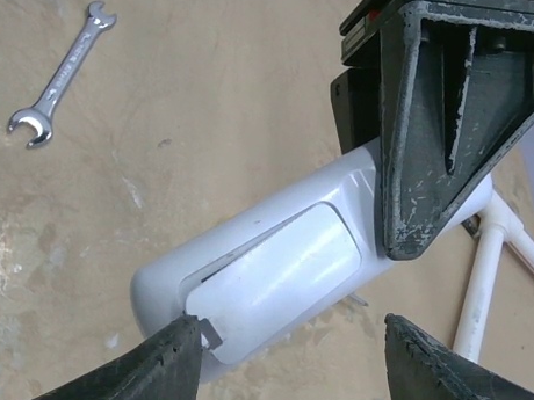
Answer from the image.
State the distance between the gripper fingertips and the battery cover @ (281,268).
23 mm.
